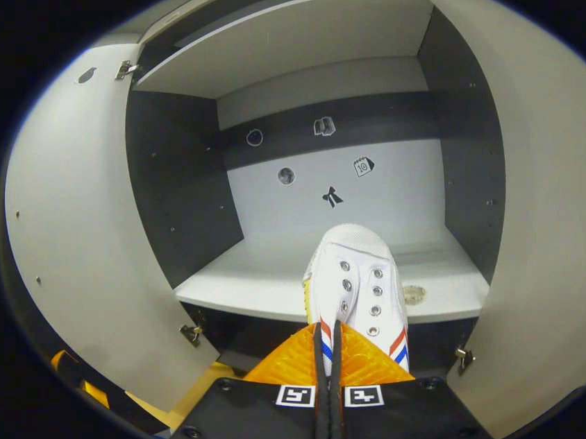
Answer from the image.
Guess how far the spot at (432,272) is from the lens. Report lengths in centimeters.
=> Around 25.4 centimeters
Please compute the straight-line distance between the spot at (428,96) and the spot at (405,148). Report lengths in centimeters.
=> Around 14.3 centimeters
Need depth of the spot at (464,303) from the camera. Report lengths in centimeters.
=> Around 17.2 centimeters
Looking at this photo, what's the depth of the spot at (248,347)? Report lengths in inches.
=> Around 15.5 inches
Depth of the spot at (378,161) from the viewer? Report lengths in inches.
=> Around 15.9 inches
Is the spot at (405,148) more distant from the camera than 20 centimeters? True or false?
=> True
